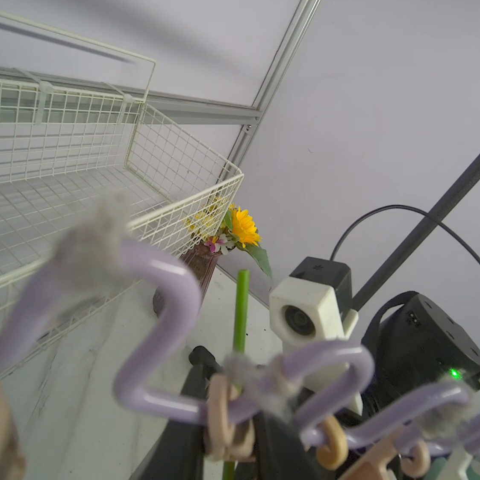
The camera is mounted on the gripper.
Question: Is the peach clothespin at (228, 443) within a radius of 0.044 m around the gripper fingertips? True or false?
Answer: True.

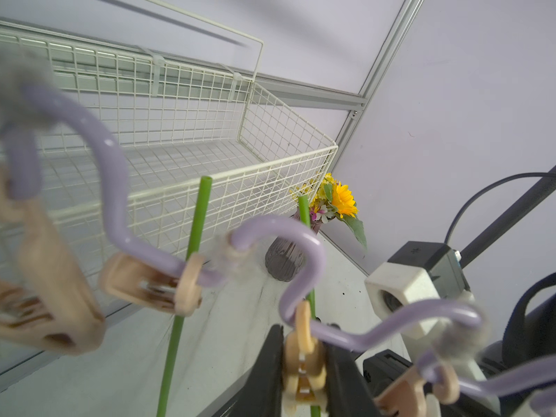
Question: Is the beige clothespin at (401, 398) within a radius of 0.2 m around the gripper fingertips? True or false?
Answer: True.

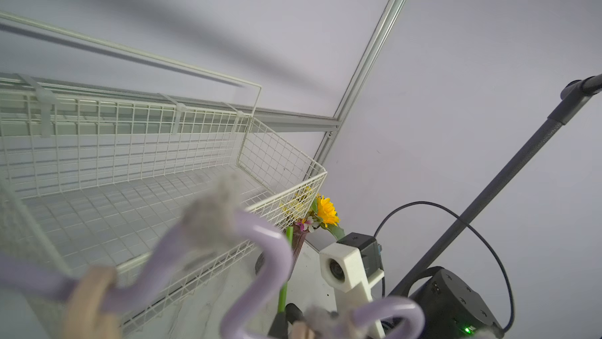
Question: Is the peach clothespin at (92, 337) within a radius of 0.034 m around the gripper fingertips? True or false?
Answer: False.

